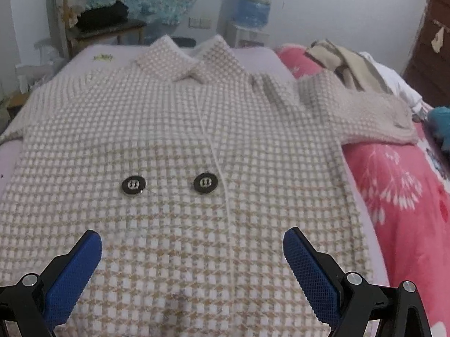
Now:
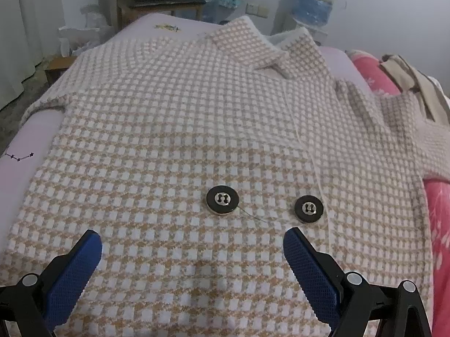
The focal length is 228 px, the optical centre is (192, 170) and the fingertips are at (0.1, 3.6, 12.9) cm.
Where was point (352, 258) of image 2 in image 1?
[257, 219]
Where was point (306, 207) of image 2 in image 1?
[202, 182]
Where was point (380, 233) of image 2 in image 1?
[290, 196]
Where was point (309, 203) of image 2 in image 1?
[206, 178]
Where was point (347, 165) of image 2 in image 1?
[253, 144]
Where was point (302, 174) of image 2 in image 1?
[201, 157]
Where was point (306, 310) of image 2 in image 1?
[220, 263]
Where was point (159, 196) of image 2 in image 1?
[89, 190]
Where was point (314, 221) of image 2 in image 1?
[210, 191]
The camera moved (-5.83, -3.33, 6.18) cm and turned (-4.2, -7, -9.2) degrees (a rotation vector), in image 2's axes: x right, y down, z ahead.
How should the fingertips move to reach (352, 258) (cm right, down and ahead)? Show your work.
Match in image 1: (257, 219)
Lens distortion: too large to triangulate
Depth ≈ 15.6 cm
Right of the camera ≈ 14.4 cm
Down from the camera ≈ 8.0 cm
Offset = (right, down, depth) - fingertips = (14.4, 8.0, 15.6) - (0.1, 3.6, 12.9) = (14.3, 4.4, 2.7) cm
Would the fingertips close on that exact spot? no
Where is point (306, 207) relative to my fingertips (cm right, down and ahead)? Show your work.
Match in image 1: (202, 182)
Lens distortion: too large to triangulate
Depth ≈ 17.8 cm
Right of the camera ≈ 9.8 cm
Down from the camera ≈ 3.2 cm
Offset = (right, down, depth) - fingertips = (9.8, 3.2, 17.8) - (0.1, 3.6, 12.9) = (9.7, -0.4, 4.9) cm
Would the fingertips close on that exact spot? no
